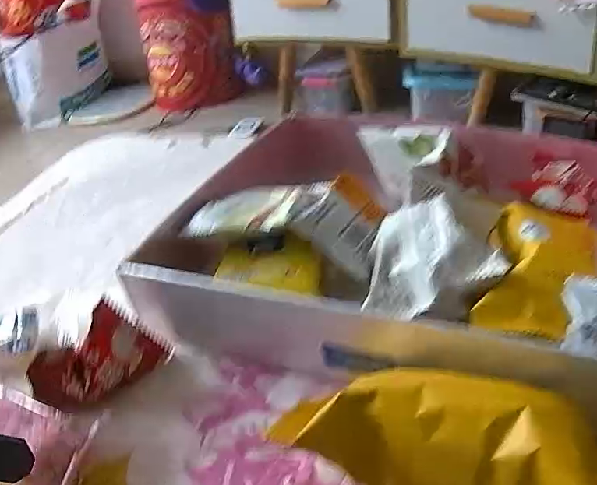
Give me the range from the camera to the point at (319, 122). Roughly 40.7 cm.
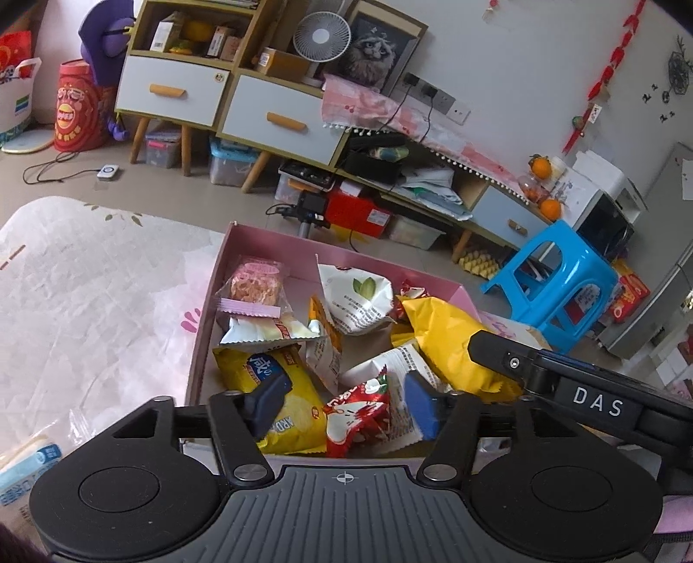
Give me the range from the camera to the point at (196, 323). Roughly 22.7 cm.
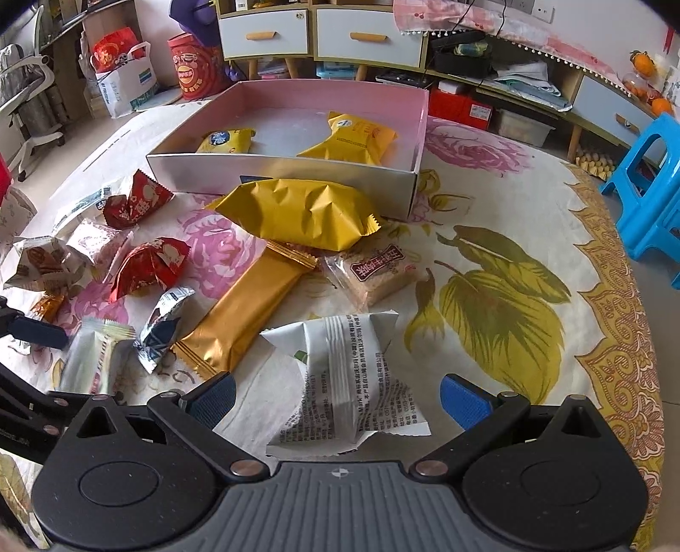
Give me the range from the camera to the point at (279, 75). Roughly 101.2 cm.
